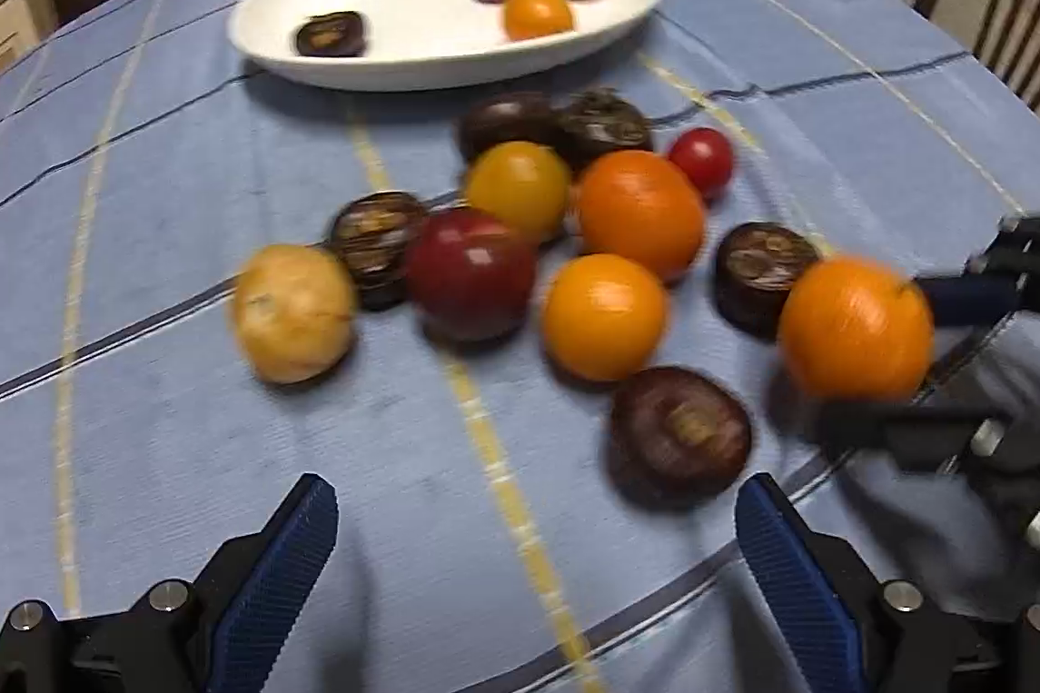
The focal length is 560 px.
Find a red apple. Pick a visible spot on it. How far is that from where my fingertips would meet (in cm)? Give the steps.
Where the fingertips would meet: at (534, 479), depth ~ 13.1 cm
Red apple: at (470, 273), depth ~ 15.4 cm
Ahead = object depth - fingertip depth = 15.4 - 13.1 = 2.3 cm
Right of the fingertips ~ -1.8 cm
Down from the fingertips ~ -5.1 cm
Distance = sqrt(ahead**2 + right**2 + down**2) = sqrt(2.3**2 + (-1.8)**2 + (-5.1)**2) = 5.9 cm
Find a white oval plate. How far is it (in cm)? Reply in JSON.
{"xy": [397, 44], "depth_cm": 27.4}
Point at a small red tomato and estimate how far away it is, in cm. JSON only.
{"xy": [701, 158], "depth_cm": 19.7}
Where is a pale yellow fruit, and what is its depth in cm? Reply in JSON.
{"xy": [293, 313], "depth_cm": 14.9}
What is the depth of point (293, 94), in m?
0.261
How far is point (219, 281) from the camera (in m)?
0.195
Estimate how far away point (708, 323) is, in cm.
18.1
